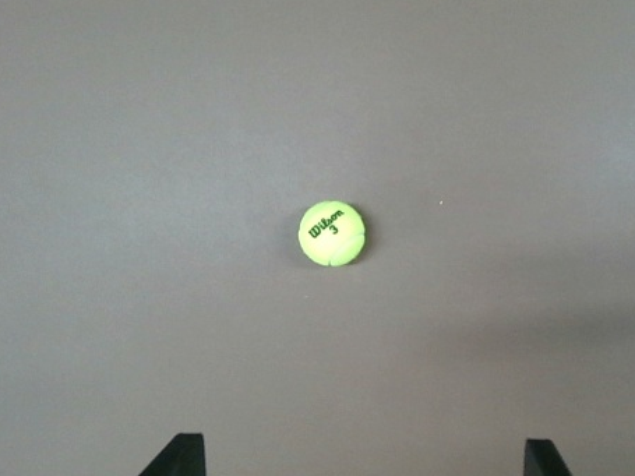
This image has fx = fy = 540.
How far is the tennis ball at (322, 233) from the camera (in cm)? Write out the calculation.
Real size: about 6.7 cm
Edge pixels: (299, 233), (364, 233)
Size in pixels = 364 - 299 = 65 px
Distance = focal length * real size / size in pixels = 540 * 6.7 / 65 = 55.7 cm
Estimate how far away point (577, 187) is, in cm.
60.1
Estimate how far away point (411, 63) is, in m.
0.589
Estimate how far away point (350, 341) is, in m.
0.612
